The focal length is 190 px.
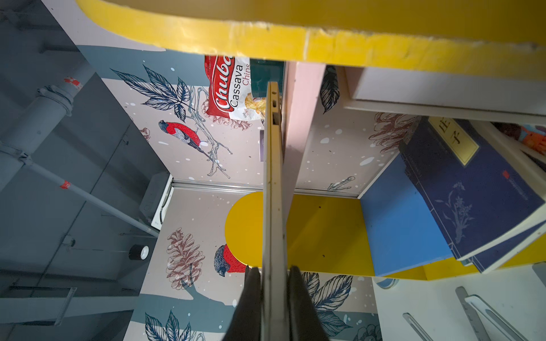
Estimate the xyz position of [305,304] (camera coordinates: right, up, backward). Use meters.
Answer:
(0.012, -0.046, -0.070)

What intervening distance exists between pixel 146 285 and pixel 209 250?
0.27 meters

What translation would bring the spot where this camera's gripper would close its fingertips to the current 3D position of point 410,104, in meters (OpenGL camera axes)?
(0.111, 0.100, -0.061)

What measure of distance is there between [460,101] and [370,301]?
2.870 ft

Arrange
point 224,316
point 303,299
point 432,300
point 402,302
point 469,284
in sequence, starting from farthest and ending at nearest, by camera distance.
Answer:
point 224,316
point 402,302
point 432,300
point 469,284
point 303,299

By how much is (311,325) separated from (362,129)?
69.3 centimetres

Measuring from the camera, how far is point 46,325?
5.117 ft

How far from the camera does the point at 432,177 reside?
0.30m

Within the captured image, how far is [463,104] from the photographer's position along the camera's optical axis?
154 mm

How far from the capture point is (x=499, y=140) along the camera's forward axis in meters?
0.20

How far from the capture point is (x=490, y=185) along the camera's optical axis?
0.21 metres

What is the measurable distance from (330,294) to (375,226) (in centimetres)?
45.0

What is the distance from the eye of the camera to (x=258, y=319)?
0.07 m

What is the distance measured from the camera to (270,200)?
101 millimetres

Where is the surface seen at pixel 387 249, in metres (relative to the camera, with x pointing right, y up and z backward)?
(0.260, -0.172, -0.435)

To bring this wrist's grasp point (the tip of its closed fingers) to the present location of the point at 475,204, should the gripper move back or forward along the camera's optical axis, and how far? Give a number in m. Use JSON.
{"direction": "forward", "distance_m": 0.135}

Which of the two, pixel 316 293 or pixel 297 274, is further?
pixel 316 293

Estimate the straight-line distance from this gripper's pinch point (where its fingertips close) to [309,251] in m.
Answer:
0.45

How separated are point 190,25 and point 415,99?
6.41 inches

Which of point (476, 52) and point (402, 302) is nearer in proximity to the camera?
point (476, 52)

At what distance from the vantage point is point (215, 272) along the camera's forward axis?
0.82m

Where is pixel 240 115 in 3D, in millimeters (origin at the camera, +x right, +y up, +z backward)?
(-82, 124, -478)

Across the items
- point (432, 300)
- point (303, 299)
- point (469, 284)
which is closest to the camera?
point (303, 299)

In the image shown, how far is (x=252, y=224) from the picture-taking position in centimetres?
53.7

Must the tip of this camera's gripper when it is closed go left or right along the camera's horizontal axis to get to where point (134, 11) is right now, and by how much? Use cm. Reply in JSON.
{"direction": "left", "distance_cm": 5.3}

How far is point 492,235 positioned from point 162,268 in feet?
3.28

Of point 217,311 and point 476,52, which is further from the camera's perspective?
point 217,311
